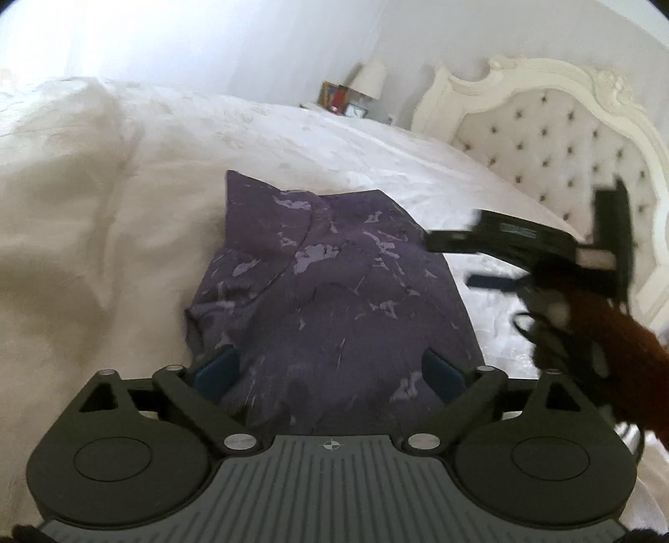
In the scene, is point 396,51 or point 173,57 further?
point 396,51

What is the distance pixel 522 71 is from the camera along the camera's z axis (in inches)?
41.74

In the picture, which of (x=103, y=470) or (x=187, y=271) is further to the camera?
(x=187, y=271)

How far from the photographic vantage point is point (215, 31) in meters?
0.964

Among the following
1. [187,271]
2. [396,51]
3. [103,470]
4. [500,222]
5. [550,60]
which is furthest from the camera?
[396,51]

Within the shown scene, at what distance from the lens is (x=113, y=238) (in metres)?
0.220

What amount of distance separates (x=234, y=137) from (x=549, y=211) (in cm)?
133.2

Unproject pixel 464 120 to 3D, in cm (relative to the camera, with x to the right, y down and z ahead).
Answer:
(68.1, -81.6, 135.8)

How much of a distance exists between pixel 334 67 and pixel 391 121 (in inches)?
18.89

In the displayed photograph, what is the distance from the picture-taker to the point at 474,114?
1.311m

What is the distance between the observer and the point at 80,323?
0.511 feet

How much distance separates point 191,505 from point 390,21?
87.13 inches

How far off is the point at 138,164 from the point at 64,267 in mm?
240

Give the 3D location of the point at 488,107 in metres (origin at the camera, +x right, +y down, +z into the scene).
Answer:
(0.786, -0.865, 1.256)

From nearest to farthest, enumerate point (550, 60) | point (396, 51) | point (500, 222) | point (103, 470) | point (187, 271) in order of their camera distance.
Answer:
point (103, 470), point (500, 222), point (187, 271), point (550, 60), point (396, 51)

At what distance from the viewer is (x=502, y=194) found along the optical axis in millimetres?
1099

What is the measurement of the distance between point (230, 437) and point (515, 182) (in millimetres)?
1586

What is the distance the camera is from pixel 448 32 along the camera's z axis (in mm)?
1266

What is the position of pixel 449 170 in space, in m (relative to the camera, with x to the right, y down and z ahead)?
(0.457, -0.423, 1.104)

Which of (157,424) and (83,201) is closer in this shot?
(157,424)

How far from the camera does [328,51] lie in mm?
1406

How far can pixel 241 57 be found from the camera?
1155mm

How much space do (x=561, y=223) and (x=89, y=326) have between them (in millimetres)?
1525
